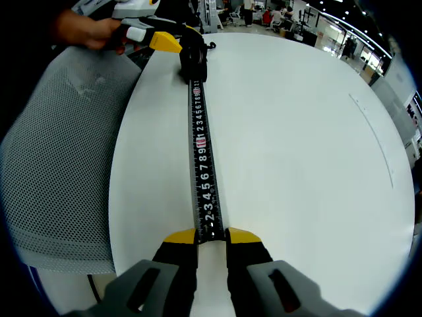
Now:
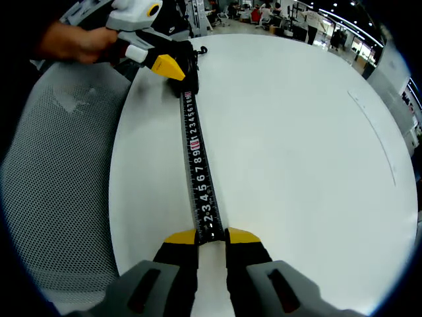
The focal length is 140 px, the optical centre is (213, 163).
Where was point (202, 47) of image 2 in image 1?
[211, 43]
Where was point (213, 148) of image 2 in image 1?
[216, 134]
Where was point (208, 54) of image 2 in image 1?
[217, 50]
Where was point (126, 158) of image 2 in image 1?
[132, 139]
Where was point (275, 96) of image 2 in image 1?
[278, 92]
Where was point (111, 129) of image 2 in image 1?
[118, 114]
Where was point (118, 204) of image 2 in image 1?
[119, 182]
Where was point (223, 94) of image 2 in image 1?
[229, 87]
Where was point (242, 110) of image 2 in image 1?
[247, 102]
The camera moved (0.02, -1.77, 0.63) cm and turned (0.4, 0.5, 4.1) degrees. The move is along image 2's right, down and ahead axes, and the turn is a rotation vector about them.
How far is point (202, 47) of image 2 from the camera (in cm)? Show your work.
Same point in image 1: (211, 43)
Lens distortion: too large to triangulate
Estimated depth: about 30.1 cm
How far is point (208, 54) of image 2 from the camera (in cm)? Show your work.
Same point in image 1: (217, 50)
Lens distortion: too large to triangulate
Estimated depth: about 28.6 cm
